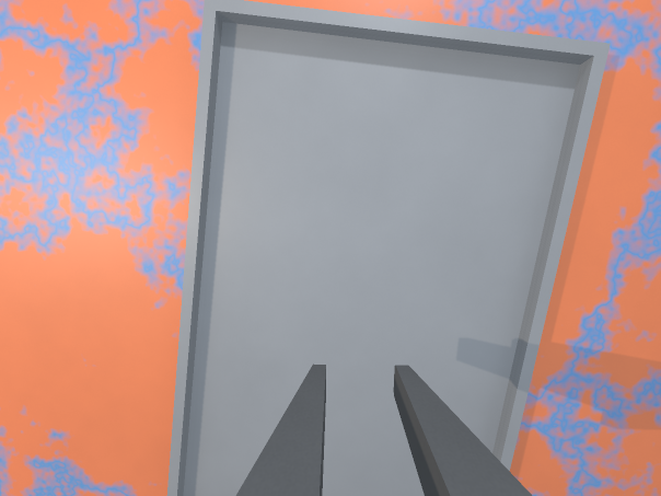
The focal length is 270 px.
The distance between the lens and the tray at pixel <368, 235> is 15.5cm.
The real-world distance between the spot at <170, 337> and the tray at pixel <368, 235> is approximately 14.0cm.
The distance between the camera and the spot at <174, 309> comes out to 16.7cm.
A straight line from the spot at <174, 309> to the spot at <450, 402> would be 18.0cm long.
Measured from the camera, the spot at <495, 453> is 16.3cm away.
